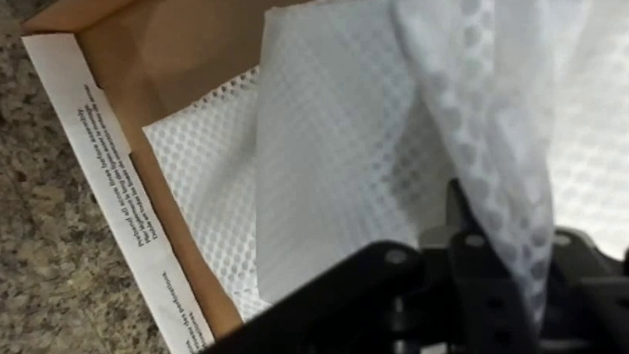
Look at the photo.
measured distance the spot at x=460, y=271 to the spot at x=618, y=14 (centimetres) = 12.2
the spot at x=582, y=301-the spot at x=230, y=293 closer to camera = spot at x=582, y=301
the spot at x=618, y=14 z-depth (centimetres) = 17.8
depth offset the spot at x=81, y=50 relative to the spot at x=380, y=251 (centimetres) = 24.0
